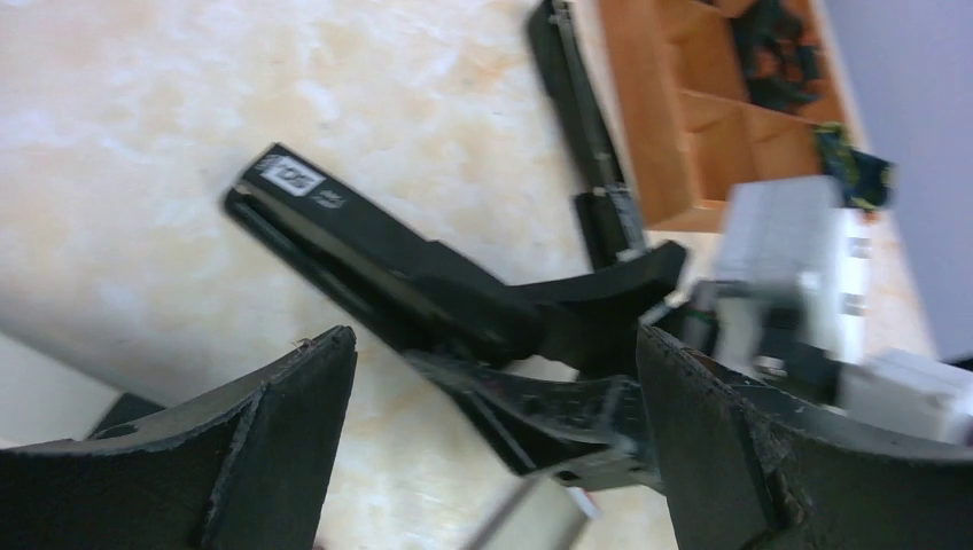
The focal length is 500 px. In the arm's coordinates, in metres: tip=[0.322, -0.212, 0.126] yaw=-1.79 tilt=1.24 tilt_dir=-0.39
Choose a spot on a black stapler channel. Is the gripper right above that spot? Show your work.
Black stapler channel: at (417, 292)
Spot straight below the gripper: (387, 379)
Gap right in the image ≈ -0.007 m (as if seen from straight overhead; perspective puts the point's pixel right of the landing spot)
Gap up in the image ≈ 0.028 m
Image right, in the arm's axes = (cos(yaw), sin(yaw)) = (cos(-1.79), sin(-1.79)) = (-0.217, -0.976)
Image up, in the arm's axes = (-sin(yaw), cos(yaw)) = (0.976, -0.217)
Move = gap right * image right + gap up * image up = -0.007 * (-0.217, -0.976) + 0.028 * (0.976, -0.217) = (0.029, 0.001) m
New position = tip + move = (0.322, -0.212) + (0.029, 0.001) = (0.351, -0.211) m
Length of the move = sqrt(0.029^2 + 0.001^2) = 0.029 m
Lined up (within 0.02 m)? 0.029 >= 0.02, so no
